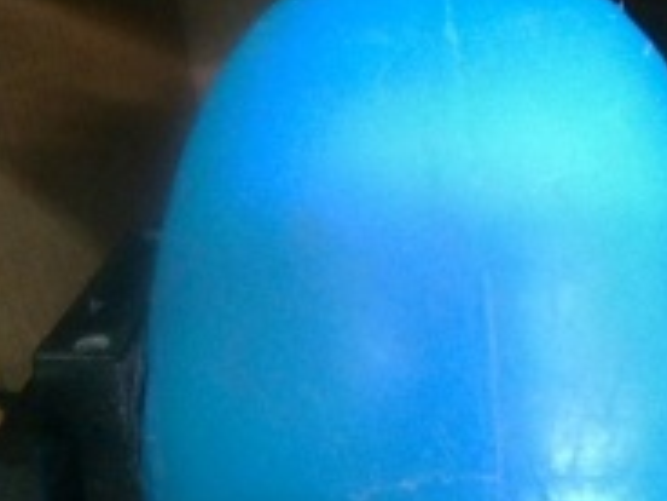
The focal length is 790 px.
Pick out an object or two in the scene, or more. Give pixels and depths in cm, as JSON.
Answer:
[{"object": "blue bottle", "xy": [465, 274], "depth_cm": 6.6}]

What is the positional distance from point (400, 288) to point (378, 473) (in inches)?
0.58

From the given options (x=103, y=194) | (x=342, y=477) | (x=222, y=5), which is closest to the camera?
(x=342, y=477)

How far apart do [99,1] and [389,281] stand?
0.352ft

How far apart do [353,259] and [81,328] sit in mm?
29

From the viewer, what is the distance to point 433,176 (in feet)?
0.221

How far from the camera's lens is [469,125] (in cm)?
6.9

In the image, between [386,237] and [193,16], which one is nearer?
[386,237]

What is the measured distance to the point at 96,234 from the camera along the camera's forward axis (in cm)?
13.2

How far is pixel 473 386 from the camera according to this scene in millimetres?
63

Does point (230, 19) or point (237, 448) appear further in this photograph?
point (230, 19)

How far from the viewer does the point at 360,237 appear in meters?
0.067

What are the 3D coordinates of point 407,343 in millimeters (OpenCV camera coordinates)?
(6, 8, 65)

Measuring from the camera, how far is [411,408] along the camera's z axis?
2.49 inches

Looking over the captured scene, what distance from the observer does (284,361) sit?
66 millimetres

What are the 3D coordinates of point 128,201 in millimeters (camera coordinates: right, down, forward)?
(-39, -9, 149)

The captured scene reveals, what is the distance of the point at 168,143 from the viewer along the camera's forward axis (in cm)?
18.1

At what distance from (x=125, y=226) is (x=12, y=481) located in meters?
0.088
